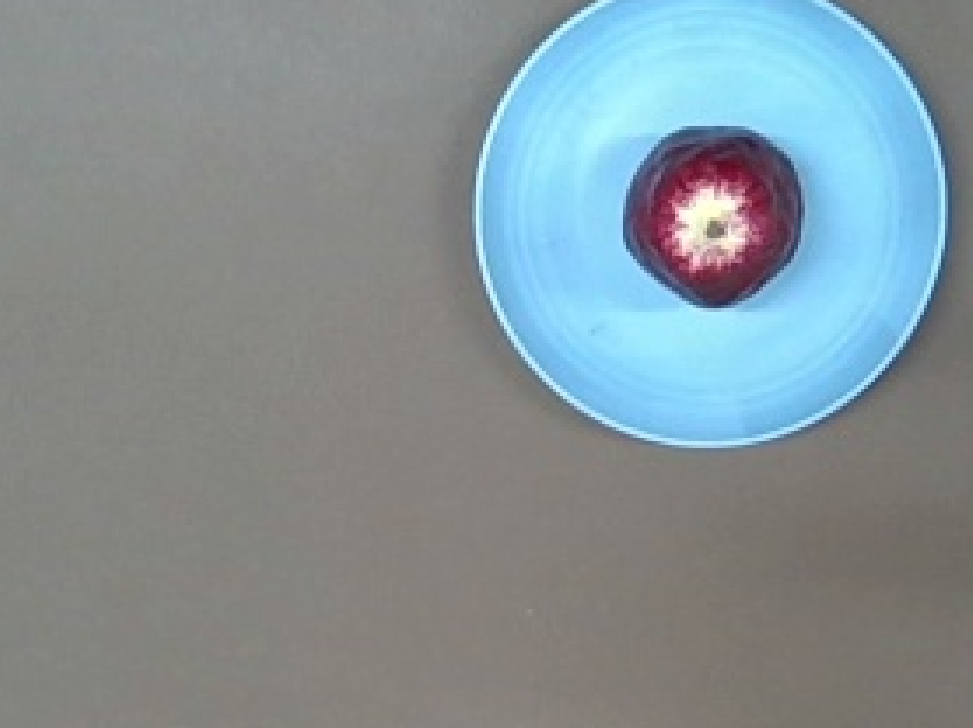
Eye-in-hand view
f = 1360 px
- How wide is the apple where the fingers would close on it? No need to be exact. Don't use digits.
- Sixty-nine millimetres.
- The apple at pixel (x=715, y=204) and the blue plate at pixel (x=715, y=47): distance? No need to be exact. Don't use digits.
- Ninety-nine millimetres.
